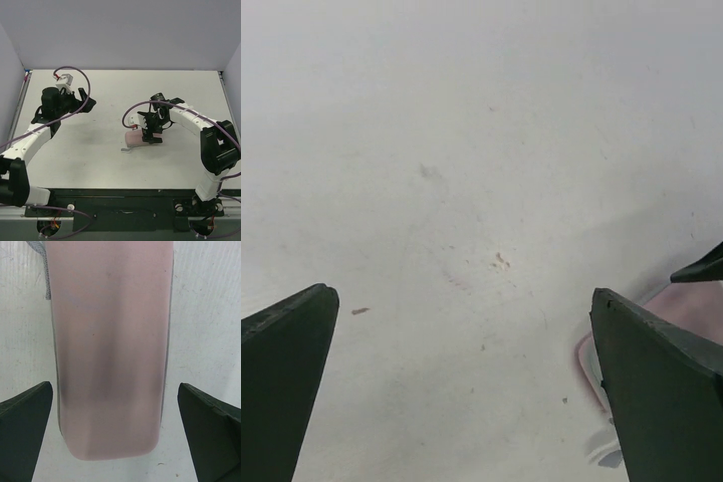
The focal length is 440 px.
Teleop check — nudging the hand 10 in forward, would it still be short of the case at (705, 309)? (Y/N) N
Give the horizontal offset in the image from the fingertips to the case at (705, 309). right 9.5 in
